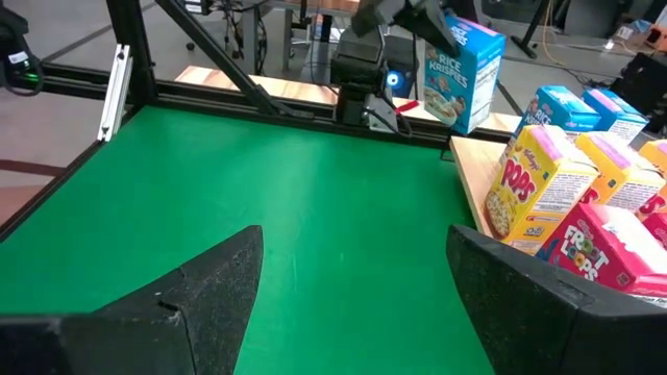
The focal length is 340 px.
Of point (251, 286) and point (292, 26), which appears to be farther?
point (292, 26)

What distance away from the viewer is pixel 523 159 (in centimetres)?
34.2

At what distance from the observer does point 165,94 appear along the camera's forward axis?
1.941 feet

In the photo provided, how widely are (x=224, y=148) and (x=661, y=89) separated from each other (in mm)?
3312

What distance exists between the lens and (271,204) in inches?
17.31

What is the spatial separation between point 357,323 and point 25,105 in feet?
7.675

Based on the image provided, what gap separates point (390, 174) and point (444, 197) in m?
0.086

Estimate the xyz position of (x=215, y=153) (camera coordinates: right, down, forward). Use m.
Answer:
(-0.174, -0.045, 0.506)

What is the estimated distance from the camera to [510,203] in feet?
1.163

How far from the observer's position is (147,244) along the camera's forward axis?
1.217ft

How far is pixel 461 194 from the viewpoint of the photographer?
50.4 cm

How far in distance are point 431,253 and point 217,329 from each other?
374 millimetres

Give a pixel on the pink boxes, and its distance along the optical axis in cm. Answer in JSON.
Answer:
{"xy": [615, 251], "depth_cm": 22.3}

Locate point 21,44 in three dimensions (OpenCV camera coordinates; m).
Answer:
(-0.531, -0.239, 0.574)

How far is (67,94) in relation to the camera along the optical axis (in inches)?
22.87

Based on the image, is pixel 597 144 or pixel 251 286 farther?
pixel 597 144

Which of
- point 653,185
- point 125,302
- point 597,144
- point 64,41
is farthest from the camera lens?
point 64,41

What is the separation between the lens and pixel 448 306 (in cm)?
35.8
